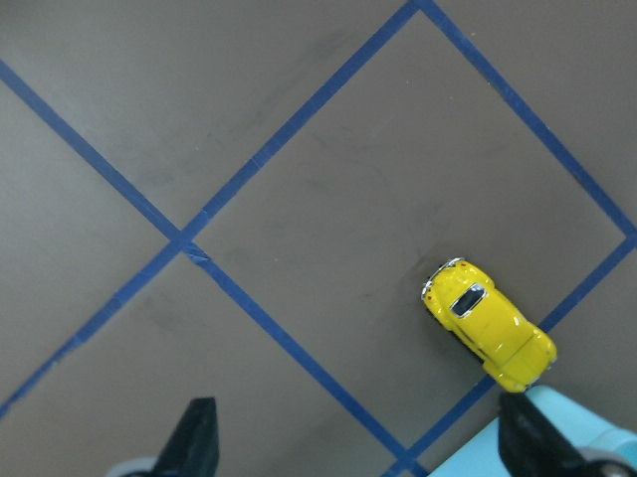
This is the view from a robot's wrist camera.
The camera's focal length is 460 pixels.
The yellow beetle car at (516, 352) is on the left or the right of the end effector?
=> right
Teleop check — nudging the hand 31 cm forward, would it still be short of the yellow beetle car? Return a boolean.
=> False
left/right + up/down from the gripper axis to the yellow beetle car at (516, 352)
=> 12.1 cm to the right; 3.3 cm down
